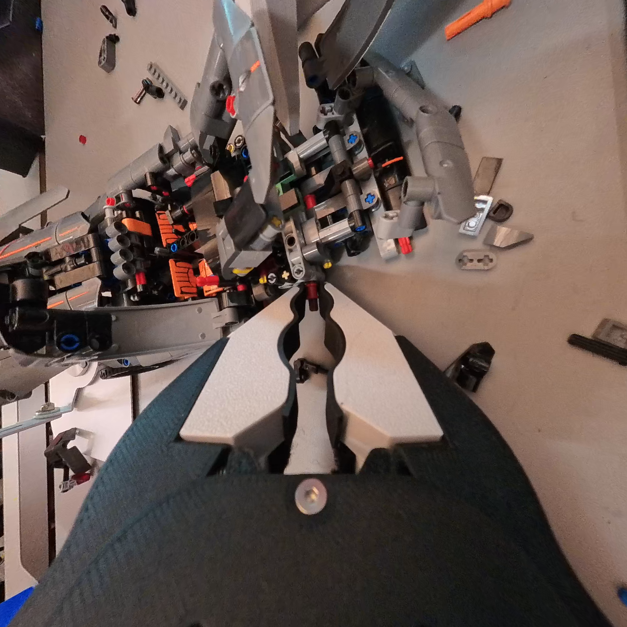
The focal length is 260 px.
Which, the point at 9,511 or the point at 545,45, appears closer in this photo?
the point at 545,45

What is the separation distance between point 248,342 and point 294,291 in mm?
39

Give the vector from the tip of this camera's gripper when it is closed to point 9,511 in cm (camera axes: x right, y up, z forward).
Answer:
(-44.0, -30.2, 22.9)

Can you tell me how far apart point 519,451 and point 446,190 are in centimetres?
11.1

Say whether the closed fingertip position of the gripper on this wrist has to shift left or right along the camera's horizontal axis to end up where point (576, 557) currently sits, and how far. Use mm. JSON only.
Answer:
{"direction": "right", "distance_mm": 102}

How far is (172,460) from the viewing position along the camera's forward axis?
0.058 metres

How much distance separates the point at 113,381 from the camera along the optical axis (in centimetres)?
25.0

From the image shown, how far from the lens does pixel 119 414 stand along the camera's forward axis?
24.5cm

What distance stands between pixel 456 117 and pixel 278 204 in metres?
0.094

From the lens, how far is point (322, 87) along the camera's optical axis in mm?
123

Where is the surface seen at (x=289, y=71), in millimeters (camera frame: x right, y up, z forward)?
(-10, 101, 109)

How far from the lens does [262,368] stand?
8.2cm

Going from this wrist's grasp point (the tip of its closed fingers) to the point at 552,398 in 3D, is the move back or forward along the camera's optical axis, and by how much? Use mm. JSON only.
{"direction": "back", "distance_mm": 45}

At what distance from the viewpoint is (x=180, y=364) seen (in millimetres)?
212

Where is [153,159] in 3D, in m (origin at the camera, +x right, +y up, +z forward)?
(-0.092, 0.088, 0.150)

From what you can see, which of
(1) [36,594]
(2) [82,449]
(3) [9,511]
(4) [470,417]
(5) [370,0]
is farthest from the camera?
(3) [9,511]

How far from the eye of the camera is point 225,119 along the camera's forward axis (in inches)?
4.26

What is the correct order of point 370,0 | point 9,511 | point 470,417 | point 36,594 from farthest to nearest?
point 9,511 > point 370,0 > point 470,417 > point 36,594

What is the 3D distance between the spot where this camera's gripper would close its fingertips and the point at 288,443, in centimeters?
9.7

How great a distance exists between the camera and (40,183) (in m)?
0.336

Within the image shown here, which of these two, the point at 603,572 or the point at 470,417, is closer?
the point at 470,417

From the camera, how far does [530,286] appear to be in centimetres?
11.0

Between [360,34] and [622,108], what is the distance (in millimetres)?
101

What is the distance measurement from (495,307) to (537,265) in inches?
0.87

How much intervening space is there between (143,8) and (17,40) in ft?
0.727

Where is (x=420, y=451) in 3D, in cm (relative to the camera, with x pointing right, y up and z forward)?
(2.5, -3.2, 6.0)

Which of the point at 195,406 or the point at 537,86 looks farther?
the point at 537,86
